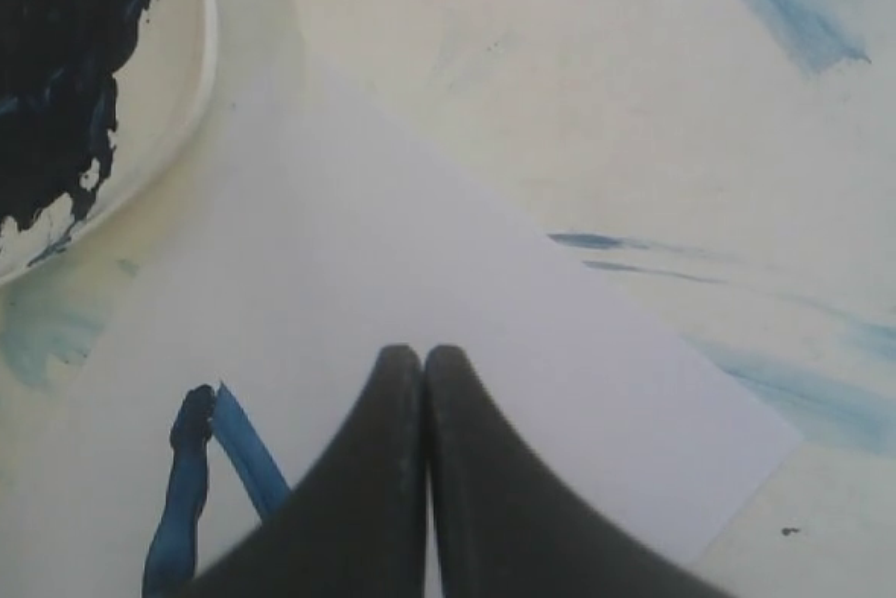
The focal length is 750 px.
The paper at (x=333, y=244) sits 12.8 centimetres from the gripper's fingertips.
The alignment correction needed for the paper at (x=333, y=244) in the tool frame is 2.4 centimetres to the left and 2.4 centimetres down.
